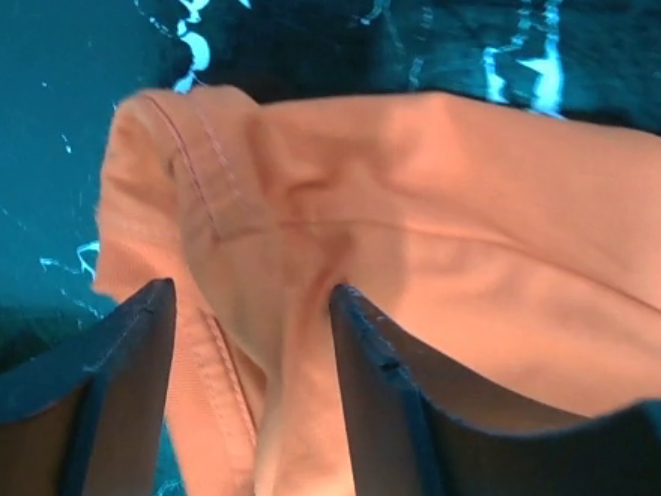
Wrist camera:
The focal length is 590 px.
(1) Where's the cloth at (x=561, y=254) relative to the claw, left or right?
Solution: Right.
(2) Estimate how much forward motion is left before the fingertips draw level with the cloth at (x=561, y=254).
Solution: Roughly 0.009 metres.
